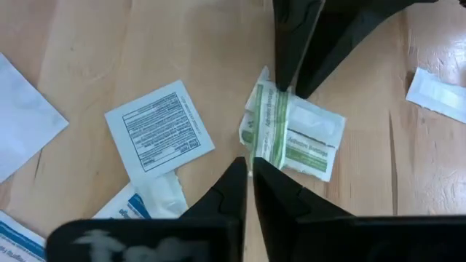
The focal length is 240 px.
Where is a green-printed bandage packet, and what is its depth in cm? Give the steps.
Location: (272, 108)
Edges: (253, 123), (287, 125)
Apparent size = √((287 - 253)² + (125 - 123)²) = 34 px
Physical size ≈ 2.1 cm
Depth = focal length × physical size / apparent size = 240 × 2.1 / 34 = 14.8 cm
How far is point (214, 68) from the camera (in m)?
0.150
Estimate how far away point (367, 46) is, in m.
0.161
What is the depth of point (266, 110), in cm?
14.7
